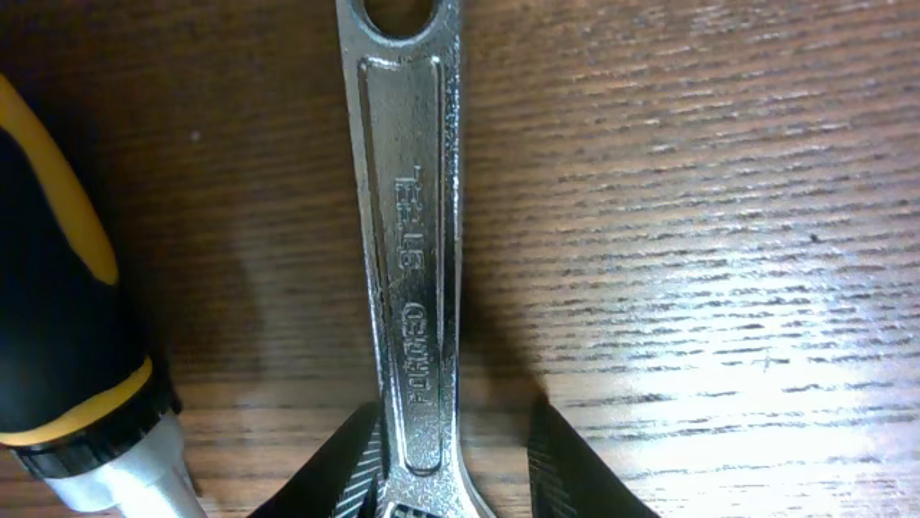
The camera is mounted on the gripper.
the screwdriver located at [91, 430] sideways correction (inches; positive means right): -2.5
